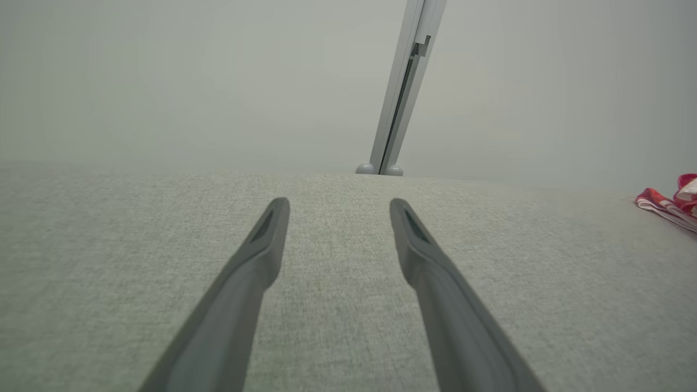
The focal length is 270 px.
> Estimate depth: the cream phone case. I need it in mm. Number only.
not in the image
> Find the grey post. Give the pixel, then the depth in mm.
[405, 81], 535 mm
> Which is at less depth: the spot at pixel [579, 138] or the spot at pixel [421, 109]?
spot at pixel [421, 109]
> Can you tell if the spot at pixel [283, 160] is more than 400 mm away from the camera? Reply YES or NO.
YES
